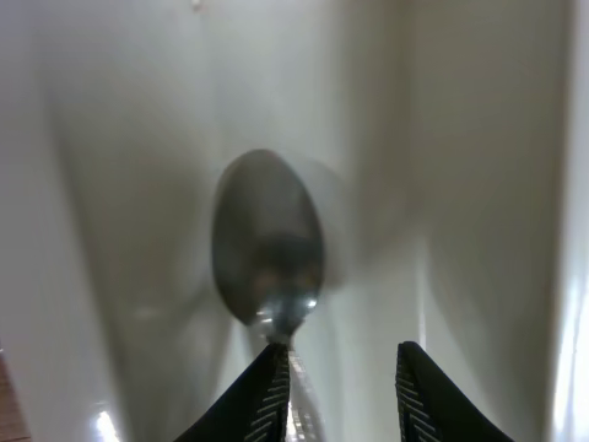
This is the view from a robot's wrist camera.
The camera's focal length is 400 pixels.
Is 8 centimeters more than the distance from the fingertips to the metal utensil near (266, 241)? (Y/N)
Y
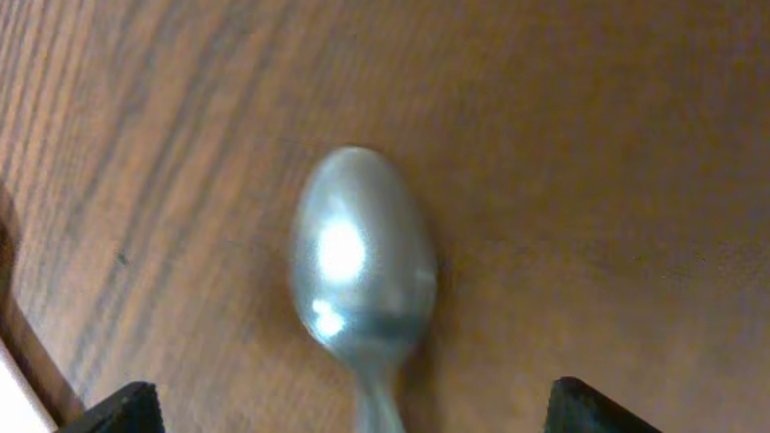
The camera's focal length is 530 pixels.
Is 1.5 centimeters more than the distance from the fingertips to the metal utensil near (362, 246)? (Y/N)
N
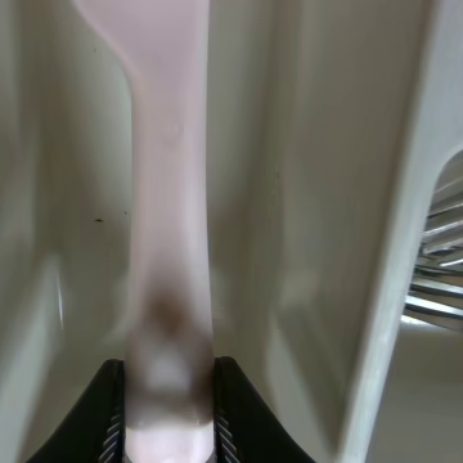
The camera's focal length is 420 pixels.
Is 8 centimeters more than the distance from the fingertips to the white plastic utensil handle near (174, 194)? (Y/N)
Y
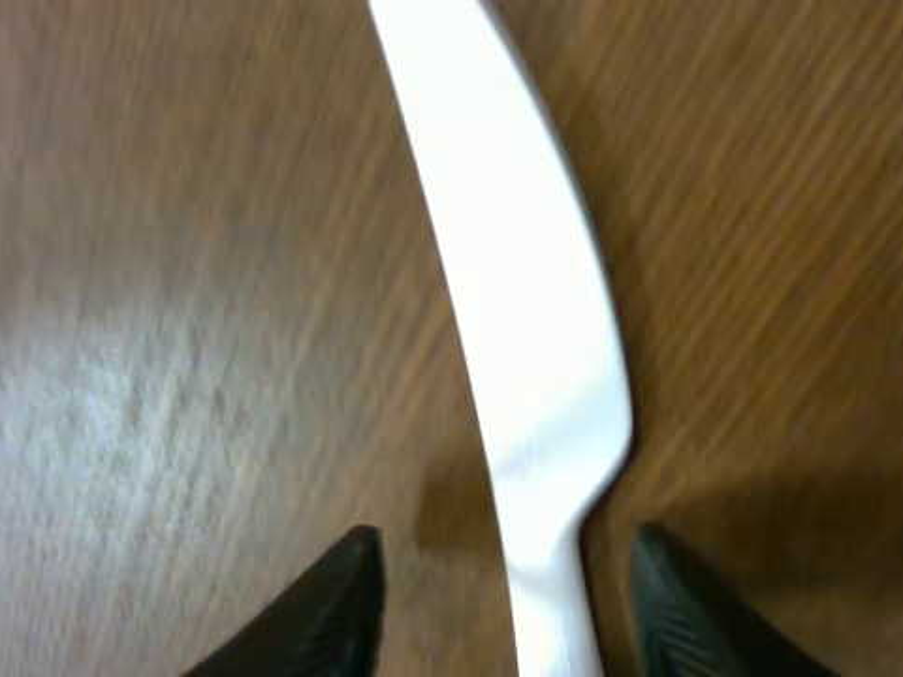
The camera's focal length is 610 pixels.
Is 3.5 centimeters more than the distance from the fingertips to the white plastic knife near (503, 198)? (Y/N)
N
